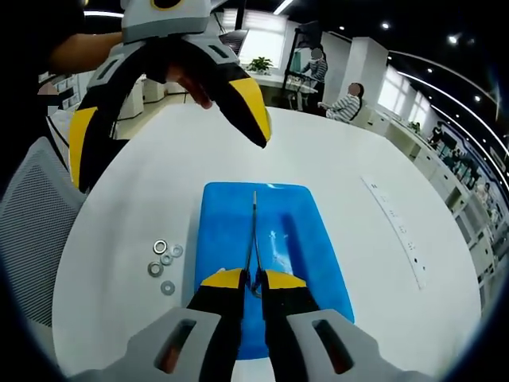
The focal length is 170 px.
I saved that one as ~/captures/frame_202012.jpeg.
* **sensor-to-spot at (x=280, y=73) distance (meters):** 3.166
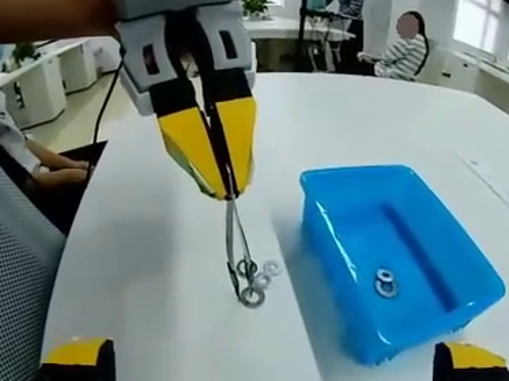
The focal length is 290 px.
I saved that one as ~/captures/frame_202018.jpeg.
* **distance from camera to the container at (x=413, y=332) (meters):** 0.130
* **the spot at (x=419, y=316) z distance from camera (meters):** 0.185
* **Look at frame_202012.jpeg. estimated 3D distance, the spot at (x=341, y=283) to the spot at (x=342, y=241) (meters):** 0.108
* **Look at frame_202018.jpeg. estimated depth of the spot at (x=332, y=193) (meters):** 0.266
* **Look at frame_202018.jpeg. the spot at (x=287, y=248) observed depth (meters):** 0.250
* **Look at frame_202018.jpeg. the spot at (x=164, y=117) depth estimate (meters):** 0.132
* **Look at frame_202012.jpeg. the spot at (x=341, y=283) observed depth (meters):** 0.115
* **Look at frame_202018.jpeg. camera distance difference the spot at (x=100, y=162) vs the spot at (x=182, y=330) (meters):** 0.189
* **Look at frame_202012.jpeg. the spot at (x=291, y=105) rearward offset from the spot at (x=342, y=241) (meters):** 1.840
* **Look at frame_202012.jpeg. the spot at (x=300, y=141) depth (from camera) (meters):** 0.421
